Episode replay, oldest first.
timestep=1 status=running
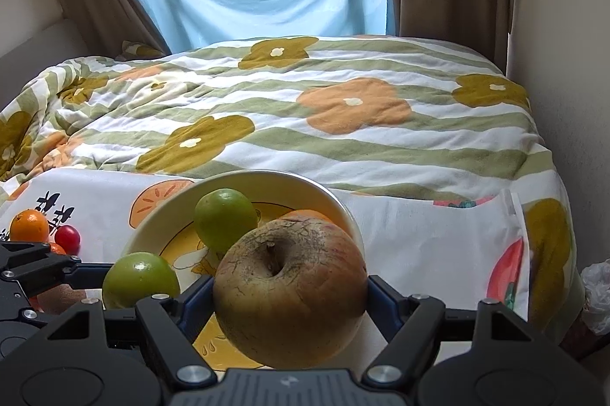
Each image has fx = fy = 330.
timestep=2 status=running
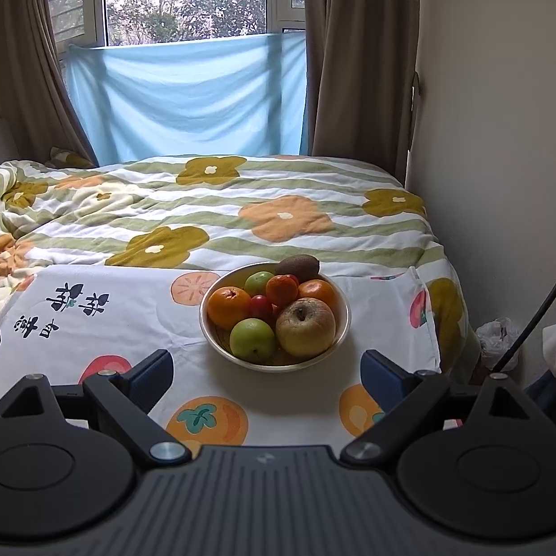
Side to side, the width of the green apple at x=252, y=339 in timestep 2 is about 5.8 centimetres.
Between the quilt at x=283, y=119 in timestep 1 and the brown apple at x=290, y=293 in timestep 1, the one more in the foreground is the brown apple.
